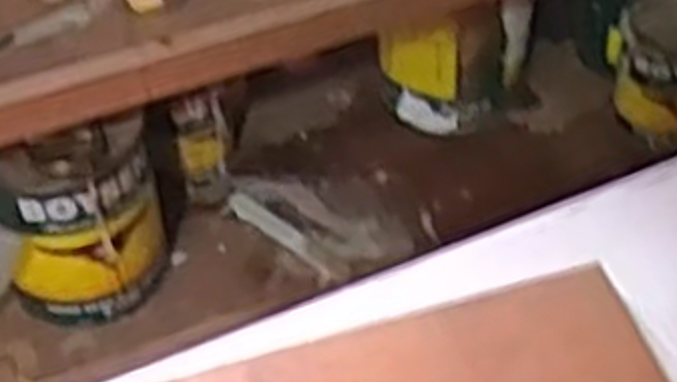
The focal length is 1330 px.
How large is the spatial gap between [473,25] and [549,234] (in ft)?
2.292

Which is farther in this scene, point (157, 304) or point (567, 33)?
point (567, 33)

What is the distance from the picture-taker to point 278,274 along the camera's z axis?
134.7 centimetres

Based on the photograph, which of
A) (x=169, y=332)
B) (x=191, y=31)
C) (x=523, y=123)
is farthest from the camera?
(x=523, y=123)

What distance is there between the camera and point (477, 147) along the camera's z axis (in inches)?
57.60

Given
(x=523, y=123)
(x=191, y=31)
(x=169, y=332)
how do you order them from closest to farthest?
(x=191, y=31) → (x=169, y=332) → (x=523, y=123)

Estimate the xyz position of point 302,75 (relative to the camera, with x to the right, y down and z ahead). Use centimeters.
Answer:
(-4.2, -13.3, 153.4)

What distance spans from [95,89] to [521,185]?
1.812 ft

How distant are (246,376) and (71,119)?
0.473 meters

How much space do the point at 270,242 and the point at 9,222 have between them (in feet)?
0.958

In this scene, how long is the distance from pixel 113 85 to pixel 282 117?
18.24 inches

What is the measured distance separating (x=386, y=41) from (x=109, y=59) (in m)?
0.476

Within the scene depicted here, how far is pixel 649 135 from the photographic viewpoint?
144.8 cm

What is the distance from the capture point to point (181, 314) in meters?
1.320

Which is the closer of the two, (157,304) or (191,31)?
(191,31)

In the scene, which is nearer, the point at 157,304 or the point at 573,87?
the point at 157,304

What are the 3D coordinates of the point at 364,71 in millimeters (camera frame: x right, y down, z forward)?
(30, -136, 1517)

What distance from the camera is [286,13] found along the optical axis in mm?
1071

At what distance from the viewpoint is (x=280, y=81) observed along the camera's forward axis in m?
1.526

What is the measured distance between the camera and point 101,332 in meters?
1.296

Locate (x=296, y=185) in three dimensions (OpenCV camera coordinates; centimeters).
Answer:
(-4.5, -0.5, 143.6)

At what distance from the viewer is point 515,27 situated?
1.409 m

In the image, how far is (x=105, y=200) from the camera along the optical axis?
1.196 meters
